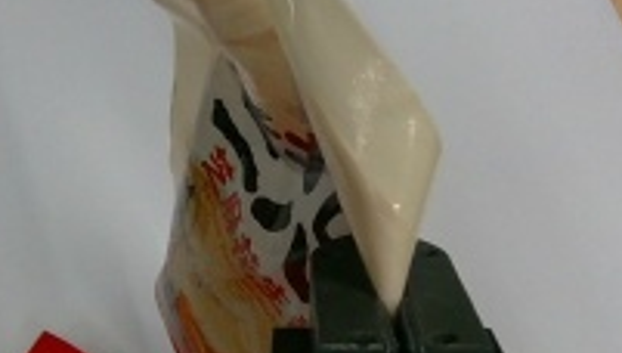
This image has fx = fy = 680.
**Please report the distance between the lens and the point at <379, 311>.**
I'd say 3.4in.

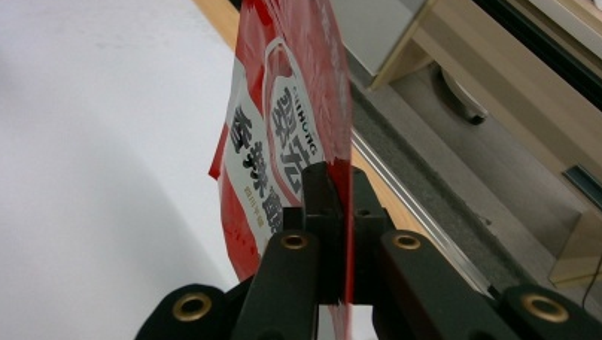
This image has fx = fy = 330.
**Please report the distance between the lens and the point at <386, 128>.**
I'd say 59.3in.

